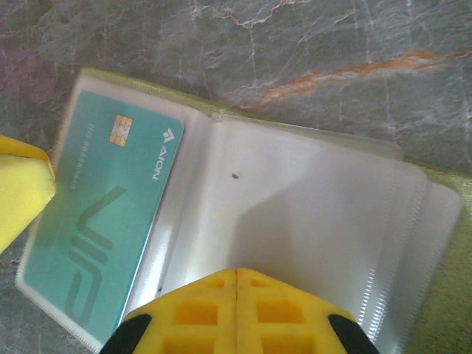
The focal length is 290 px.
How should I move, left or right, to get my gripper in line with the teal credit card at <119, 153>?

From what I can see, left.

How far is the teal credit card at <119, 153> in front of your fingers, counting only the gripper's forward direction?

33 millimetres more.

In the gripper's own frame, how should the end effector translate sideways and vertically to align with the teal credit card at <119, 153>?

Move the gripper 46 millimetres to the left and 32 millimetres up.

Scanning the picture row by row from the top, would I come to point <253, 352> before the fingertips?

No.

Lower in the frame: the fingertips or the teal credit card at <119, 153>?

The fingertips are lower in the frame.

